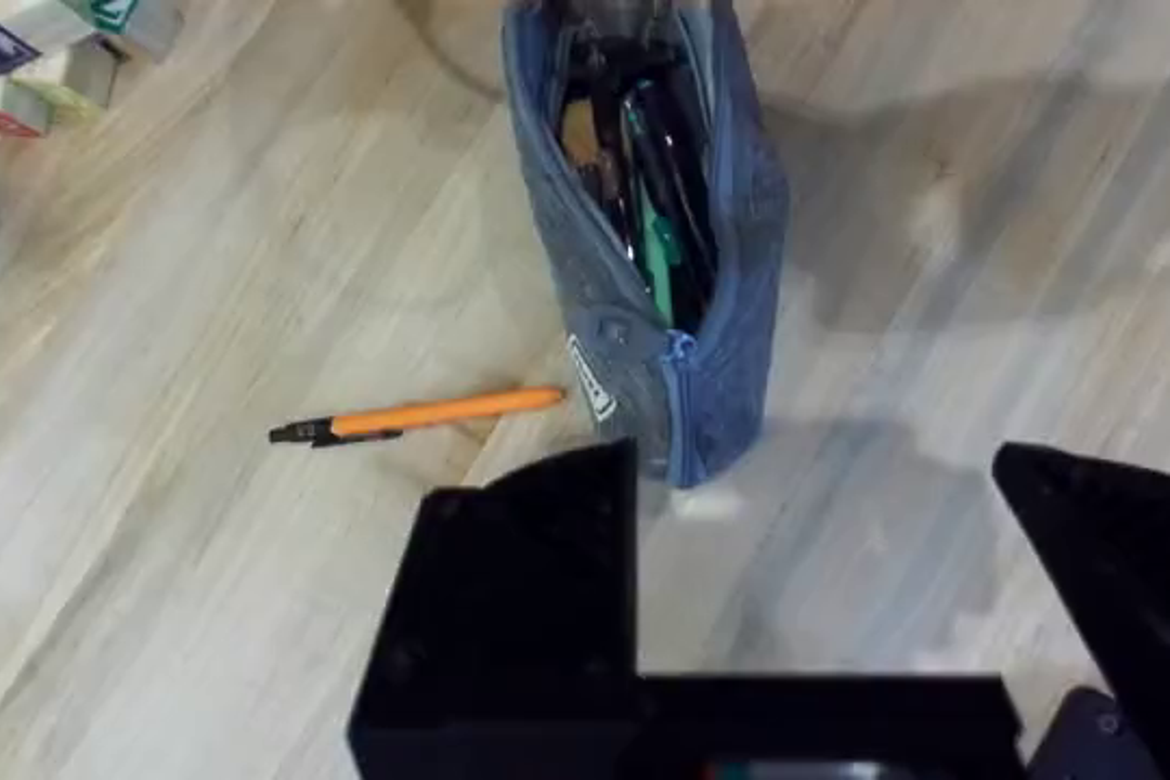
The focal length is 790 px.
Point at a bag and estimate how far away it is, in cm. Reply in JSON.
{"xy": [672, 382], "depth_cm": 29.9}
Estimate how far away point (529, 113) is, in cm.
31.5
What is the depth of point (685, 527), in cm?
37.5
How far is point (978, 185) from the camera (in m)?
0.39
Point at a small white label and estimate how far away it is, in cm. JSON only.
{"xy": [599, 399], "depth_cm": 34.3}
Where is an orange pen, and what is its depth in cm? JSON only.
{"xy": [369, 425], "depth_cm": 38.3}
